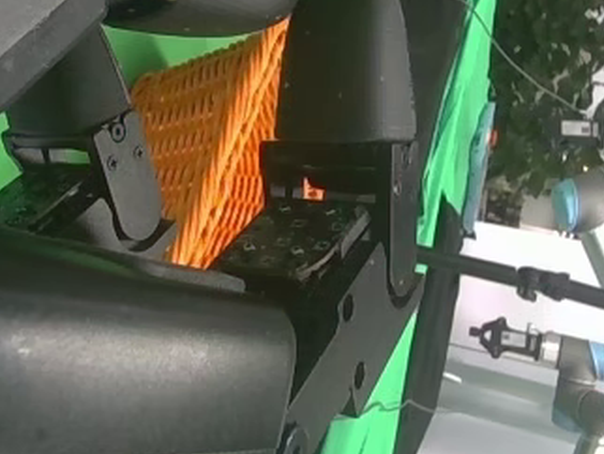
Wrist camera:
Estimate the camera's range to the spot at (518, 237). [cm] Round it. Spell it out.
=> One hundred ninety-nine centimetres
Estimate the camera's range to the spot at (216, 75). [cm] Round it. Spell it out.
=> Thirty-seven centimetres
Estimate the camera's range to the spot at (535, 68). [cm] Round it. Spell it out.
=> Four hundred twelve centimetres
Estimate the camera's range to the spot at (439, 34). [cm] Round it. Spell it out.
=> One hundred eight centimetres
